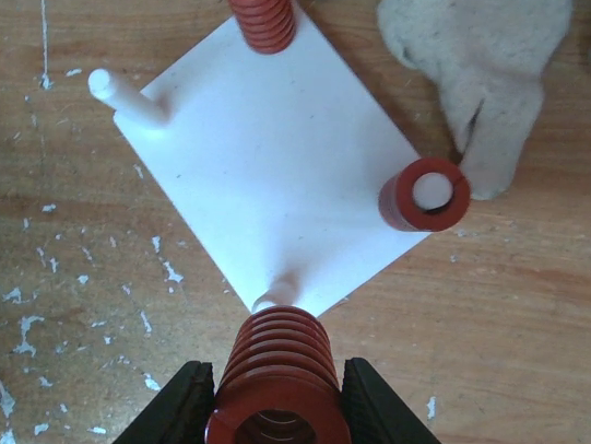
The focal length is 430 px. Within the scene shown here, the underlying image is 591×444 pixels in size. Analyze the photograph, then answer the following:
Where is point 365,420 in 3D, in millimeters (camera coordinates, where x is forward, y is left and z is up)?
(72, -12, -34)

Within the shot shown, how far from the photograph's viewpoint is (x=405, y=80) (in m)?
0.240

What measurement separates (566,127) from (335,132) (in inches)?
4.85

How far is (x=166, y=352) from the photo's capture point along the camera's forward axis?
0.243 m

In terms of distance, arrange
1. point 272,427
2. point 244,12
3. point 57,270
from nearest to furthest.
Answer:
point 272,427 < point 244,12 < point 57,270

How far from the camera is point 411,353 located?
23.2cm

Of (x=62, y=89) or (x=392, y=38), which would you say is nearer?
(x=392, y=38)

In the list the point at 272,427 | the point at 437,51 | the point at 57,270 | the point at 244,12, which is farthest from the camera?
the point at 57,270

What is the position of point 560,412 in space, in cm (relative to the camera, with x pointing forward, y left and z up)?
(22.5, -13.9, -10.0)

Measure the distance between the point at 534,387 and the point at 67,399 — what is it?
0.267 metres

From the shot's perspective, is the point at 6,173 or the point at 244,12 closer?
the point at 244,12

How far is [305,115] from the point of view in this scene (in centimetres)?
22.8

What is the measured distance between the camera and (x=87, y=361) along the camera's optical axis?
0.808 ft

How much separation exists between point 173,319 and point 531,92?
0.222 metres

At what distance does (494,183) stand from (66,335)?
258 mm

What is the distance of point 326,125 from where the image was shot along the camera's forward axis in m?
0.227

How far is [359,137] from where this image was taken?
0.225m

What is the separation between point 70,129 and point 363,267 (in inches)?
7.65

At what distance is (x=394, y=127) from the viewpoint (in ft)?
0.735

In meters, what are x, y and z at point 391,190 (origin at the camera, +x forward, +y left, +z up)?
(0.184, -0.041, 0.013)

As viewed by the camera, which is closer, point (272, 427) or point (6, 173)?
point (272, 427)

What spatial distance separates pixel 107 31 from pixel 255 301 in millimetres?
189

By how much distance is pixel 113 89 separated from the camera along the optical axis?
0.177 meters
